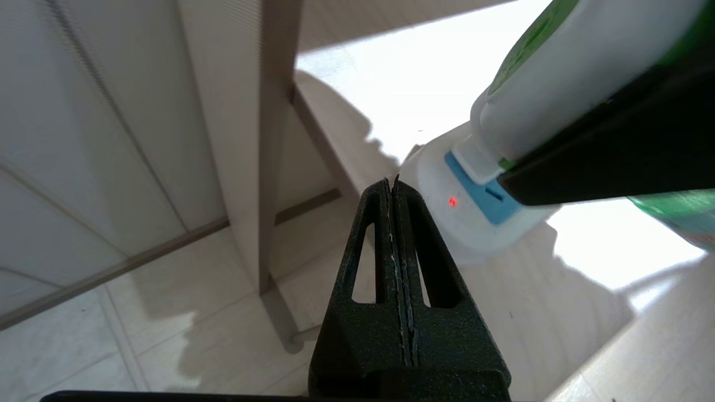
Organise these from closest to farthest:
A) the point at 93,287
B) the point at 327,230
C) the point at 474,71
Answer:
the point at 474,71, the point at 93,287, the point at 327,230

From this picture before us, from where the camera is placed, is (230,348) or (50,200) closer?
(50,200)

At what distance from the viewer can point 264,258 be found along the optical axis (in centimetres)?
60.2

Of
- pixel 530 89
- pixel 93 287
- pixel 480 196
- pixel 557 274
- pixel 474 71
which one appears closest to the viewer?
pixel 530 89

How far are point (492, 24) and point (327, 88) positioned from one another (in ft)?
0.510

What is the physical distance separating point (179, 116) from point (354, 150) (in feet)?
1.271

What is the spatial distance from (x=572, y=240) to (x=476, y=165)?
130 millimetres

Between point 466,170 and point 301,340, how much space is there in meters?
0.824

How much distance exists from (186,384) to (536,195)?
878 mm

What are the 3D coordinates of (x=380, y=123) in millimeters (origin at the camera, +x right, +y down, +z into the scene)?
(13, -50, 216)

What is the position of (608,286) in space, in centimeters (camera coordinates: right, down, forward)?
(14.7, 4.6, 21.2)

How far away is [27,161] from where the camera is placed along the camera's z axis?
410mm

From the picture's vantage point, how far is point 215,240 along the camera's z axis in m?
0.893

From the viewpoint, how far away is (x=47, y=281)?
64.9 centimetres

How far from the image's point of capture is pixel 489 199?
0.430 ft

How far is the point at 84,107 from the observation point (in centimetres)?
39.4

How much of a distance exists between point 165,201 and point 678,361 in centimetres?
154.4

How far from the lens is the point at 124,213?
60.8 cm

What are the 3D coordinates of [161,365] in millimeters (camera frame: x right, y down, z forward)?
(-417, 336, 767)

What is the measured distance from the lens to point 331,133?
0.207 m

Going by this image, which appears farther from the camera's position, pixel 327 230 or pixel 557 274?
pixel 327 230

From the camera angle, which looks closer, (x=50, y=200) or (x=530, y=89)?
(x=530, y=89)

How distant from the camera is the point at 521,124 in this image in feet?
0.305
